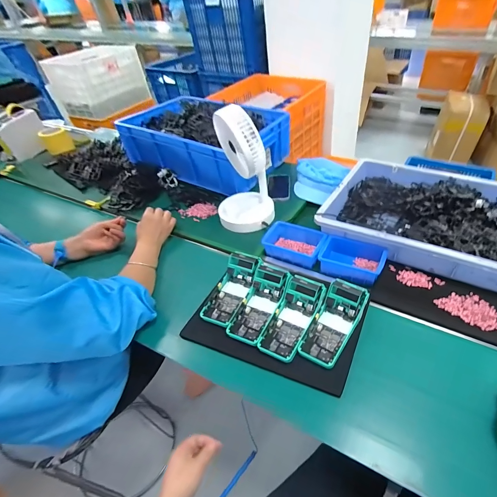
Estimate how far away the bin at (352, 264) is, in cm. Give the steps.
Opposite edges: (320, 251), (383, 269)
Real size ~ 16.3 cm
Size in pixels = sqrt((383 - 320)**2 + (269 - 251)**2) = 66 px
Focal length ~ 300 px
Distance = focal length * real size / size in pixels = 300 * 16.3 / 66 = 74.1 cm
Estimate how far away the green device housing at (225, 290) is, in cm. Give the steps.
Opposite edges: (250, 256), (212, 323)
Real size ~ 17.2 cm
Size in pixels = sqrt((250 - 212)**2 + (323 - 256)**2) = 77 px
Distance = focal length * real size / size in pixels = 300 * 17.2 / 77 = 67.0 cm
